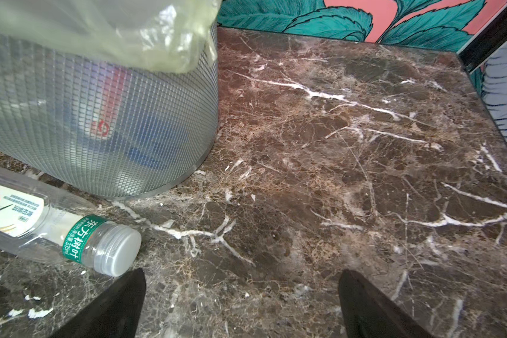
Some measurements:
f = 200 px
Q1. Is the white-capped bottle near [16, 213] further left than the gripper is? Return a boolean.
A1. true

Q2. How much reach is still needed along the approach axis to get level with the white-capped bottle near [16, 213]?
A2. 7.5 cm

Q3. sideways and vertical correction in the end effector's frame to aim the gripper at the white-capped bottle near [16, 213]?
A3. 18.7 cm left and 2.2 cm down

